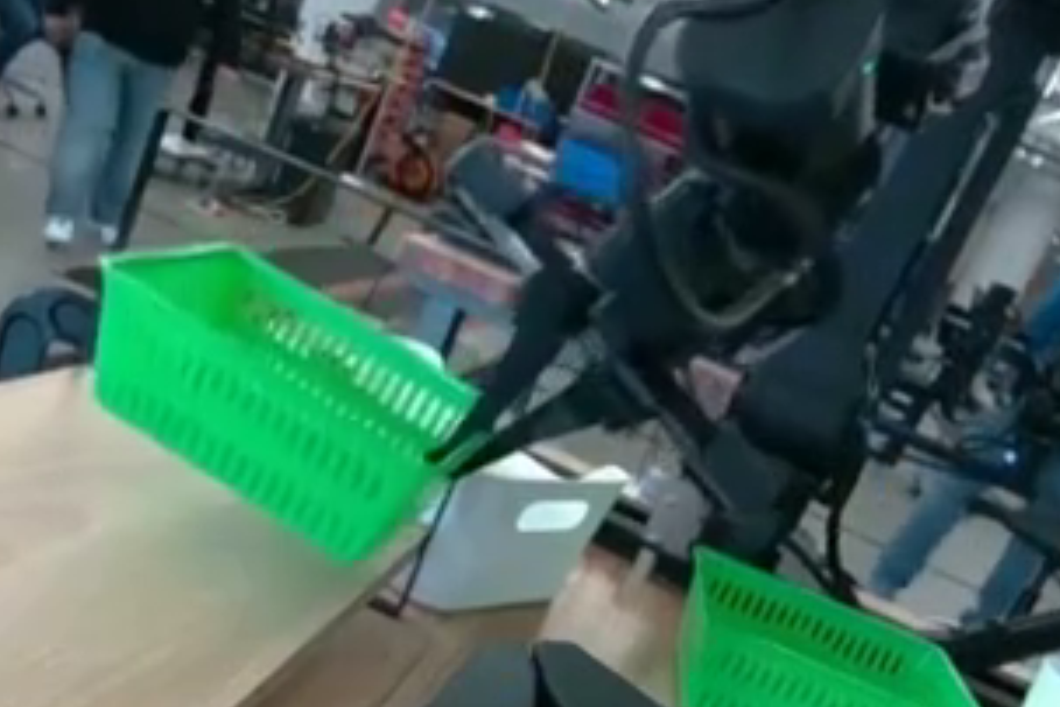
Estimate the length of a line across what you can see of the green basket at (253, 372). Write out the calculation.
True size ≈ 15.7 cm
Edges: (104, 278), (427, 487)
Apparent size = sqrt((427 - 104)^2 + (487 - 278)^2) = 385 px
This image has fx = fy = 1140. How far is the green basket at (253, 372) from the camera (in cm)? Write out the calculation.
Depth = focal length * true size / apparent size = 1140 * 15.7 / 385 = 46.5 cm
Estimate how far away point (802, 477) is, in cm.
71.3
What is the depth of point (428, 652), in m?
0.529
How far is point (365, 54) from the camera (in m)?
3.852
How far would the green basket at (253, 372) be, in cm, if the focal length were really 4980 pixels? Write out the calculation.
Depth = focal length * true size / apparent size = 4980 * 15.7 / 385 = 203.1 cm
